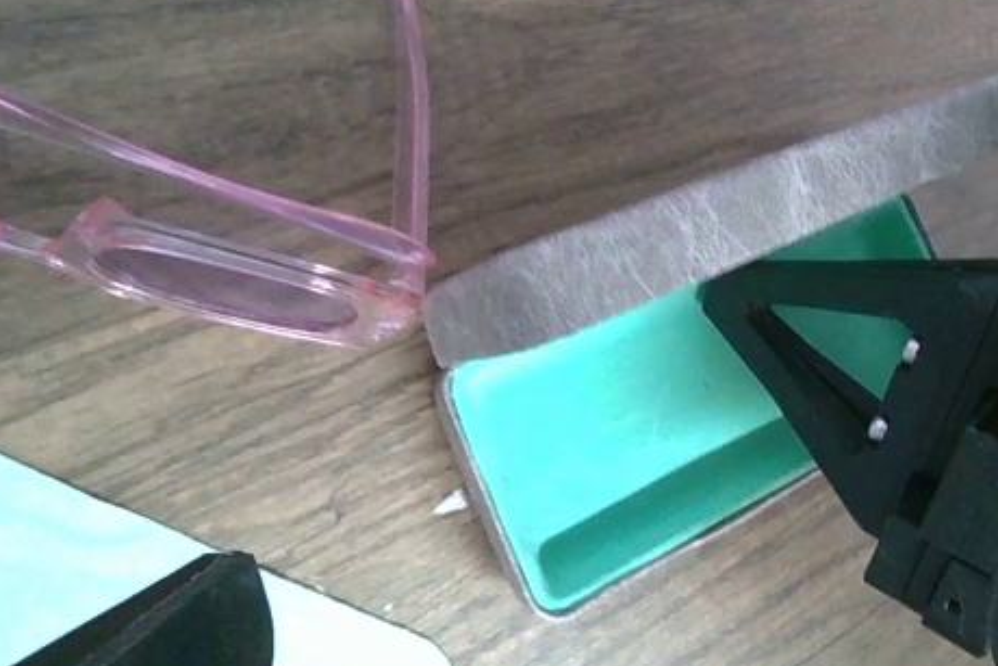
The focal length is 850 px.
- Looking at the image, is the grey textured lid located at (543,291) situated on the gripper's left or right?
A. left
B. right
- A
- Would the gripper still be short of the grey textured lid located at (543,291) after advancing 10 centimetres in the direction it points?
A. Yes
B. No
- B
